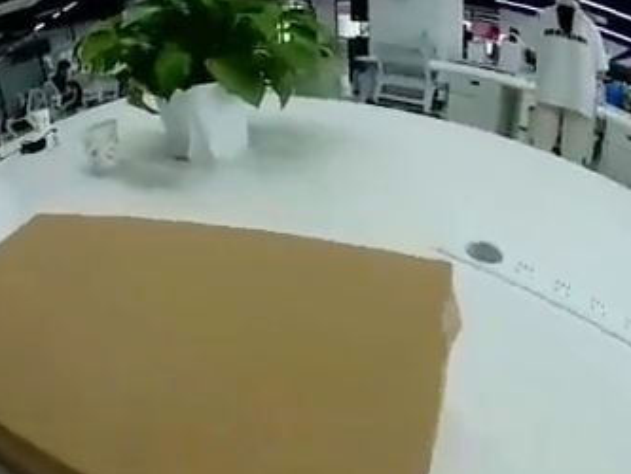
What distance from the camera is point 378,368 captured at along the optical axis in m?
0.125

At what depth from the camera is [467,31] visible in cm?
491.6

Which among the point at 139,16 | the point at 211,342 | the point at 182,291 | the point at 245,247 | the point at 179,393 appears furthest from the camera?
the point at 139,16

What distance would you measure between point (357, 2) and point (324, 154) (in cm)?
553.5

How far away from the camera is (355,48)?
196.09 inches

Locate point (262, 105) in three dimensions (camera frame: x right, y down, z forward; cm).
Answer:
(-13.2, -36.7, 105.5)

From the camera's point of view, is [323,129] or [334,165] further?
[323,129]

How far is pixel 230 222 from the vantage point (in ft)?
1.409

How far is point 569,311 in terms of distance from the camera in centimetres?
30.9

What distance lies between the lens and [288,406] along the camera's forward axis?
0.111 m

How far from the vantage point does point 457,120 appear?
291.8 centimetres

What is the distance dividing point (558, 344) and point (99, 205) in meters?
0.552

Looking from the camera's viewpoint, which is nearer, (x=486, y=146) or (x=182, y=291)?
(x=182, y=291)

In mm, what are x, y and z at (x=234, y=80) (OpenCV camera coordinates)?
(-102, -219, 514)

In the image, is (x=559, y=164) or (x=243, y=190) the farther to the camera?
(x=559, y=164)

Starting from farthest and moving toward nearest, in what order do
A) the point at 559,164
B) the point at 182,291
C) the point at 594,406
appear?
1. the point at 559,164
2. the point at 594,406
3. the point at 182,291

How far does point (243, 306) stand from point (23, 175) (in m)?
0.840

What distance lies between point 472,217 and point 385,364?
1.238ft

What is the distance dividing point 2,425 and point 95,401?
0.142ft

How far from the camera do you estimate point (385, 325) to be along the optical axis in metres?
0.145

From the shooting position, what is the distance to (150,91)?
550 mm

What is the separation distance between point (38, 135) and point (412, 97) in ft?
8.730

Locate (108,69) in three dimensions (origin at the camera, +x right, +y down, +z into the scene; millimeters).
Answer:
(-308, -289, 542)
